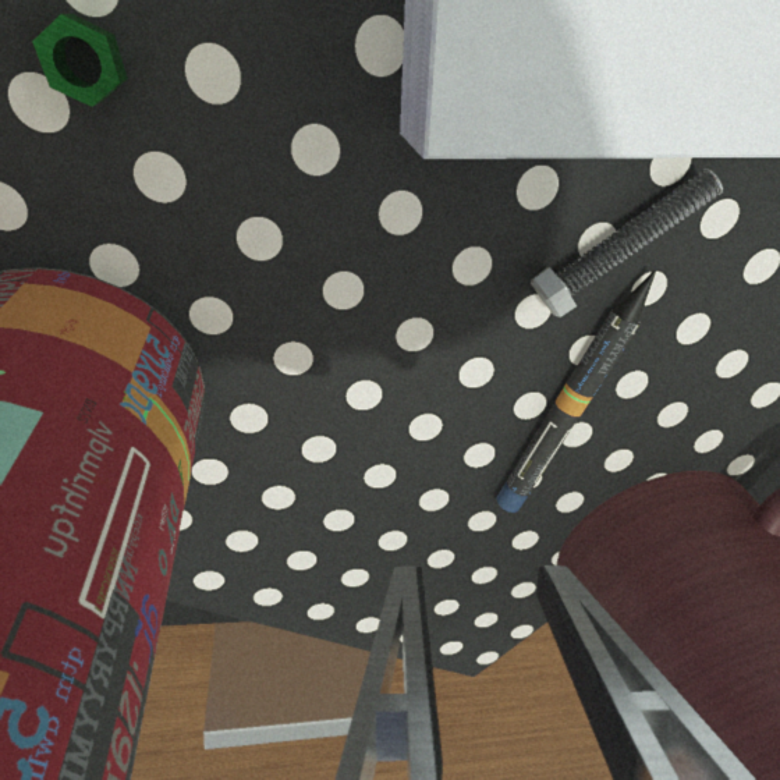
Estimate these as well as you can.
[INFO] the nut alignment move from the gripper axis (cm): 7.7 to the left / 8.4 up
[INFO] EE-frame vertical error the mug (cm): 5.9 down
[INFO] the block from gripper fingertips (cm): 9.1
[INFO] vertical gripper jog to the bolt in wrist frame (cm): 5.2 up
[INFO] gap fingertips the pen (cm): 9.5
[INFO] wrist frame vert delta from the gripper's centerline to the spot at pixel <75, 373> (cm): 2.9 up
